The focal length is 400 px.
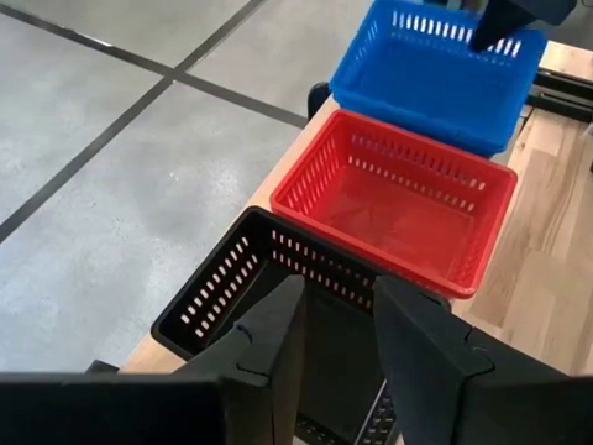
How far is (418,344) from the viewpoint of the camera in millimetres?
74

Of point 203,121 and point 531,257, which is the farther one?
point 203,121

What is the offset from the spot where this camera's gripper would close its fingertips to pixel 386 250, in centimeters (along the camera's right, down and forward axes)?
(6.1, 0.3, 22.5)

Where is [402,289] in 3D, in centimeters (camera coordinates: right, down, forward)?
(2.5, 1.6, 9.3)

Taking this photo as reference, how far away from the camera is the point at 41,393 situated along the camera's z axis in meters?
0.03

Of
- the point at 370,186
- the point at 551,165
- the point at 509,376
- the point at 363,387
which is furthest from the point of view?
the point at 551,165

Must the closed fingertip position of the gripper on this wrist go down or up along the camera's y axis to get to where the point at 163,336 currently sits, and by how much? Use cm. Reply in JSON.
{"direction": "down", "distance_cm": 5.2}

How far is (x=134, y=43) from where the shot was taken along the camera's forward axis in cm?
231.6

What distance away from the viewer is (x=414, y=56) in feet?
1.49

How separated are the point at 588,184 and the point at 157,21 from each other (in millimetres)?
2544

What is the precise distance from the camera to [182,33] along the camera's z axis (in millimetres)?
2343

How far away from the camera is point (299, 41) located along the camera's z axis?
2227 mm

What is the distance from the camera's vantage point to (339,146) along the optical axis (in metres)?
0.36

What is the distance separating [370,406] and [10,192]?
1.98 meters

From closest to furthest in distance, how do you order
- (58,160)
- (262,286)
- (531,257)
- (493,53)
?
(262,286)
(493,53)
(531,257)
(58,160)

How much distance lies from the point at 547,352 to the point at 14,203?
197.6 centimetres

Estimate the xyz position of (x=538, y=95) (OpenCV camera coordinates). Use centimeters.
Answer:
(38.3, -20.1, 61.7)

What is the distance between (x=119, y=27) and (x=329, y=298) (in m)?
2.66

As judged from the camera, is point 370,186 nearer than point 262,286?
No

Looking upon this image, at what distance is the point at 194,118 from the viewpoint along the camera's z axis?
6.366 ft

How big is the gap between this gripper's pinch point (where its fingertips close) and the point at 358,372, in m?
0.20

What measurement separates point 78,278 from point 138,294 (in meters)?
0.26

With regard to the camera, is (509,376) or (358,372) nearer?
(509,376)

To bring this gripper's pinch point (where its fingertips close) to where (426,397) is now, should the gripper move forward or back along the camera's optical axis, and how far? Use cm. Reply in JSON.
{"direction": "back", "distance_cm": 3.8}

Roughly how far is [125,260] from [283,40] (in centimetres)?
148.2

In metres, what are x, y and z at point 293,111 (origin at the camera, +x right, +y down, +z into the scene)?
(-0.013, -0.529, 1.921)

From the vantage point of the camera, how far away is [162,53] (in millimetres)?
2247
